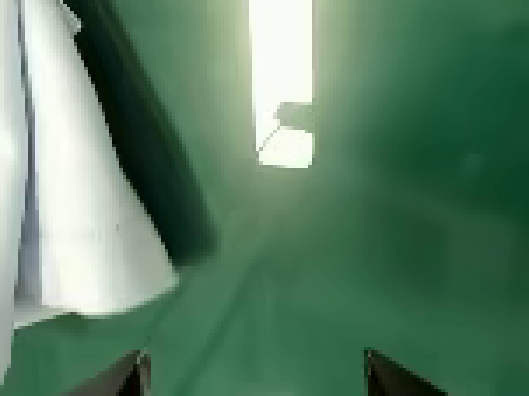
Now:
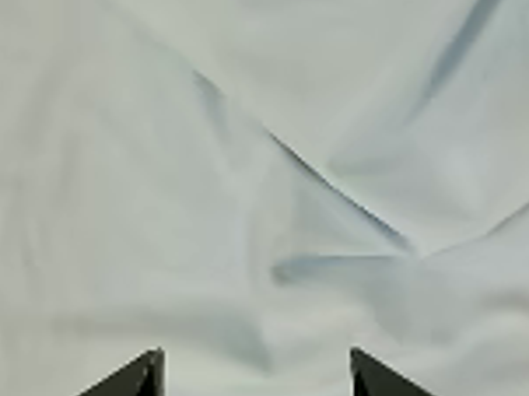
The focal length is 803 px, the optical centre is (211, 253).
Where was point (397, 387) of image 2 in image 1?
on the gripper
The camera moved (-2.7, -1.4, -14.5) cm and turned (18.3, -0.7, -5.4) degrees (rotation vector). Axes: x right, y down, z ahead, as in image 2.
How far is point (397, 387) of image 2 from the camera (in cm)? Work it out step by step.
Same point in image 1: it moves with the camera, so can't triangulate
Estimated depth: about 15.0 cm
